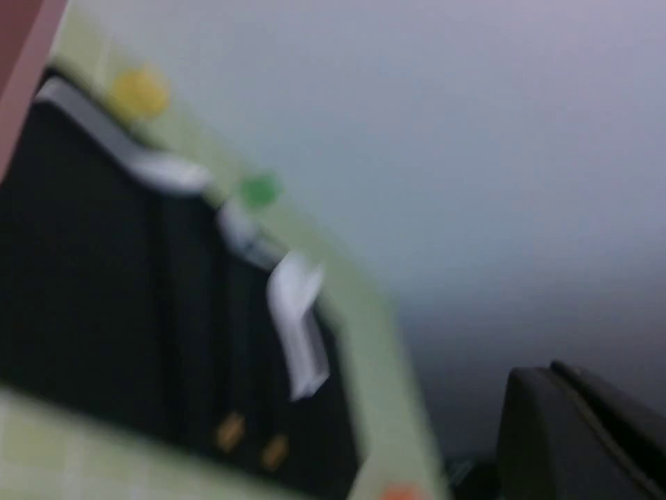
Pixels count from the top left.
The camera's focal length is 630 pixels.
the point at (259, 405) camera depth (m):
0.544
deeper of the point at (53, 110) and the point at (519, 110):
point at (519, 110)
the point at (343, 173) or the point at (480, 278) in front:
point at (343, 173)
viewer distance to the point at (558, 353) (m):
1.261
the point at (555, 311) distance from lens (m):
1.116
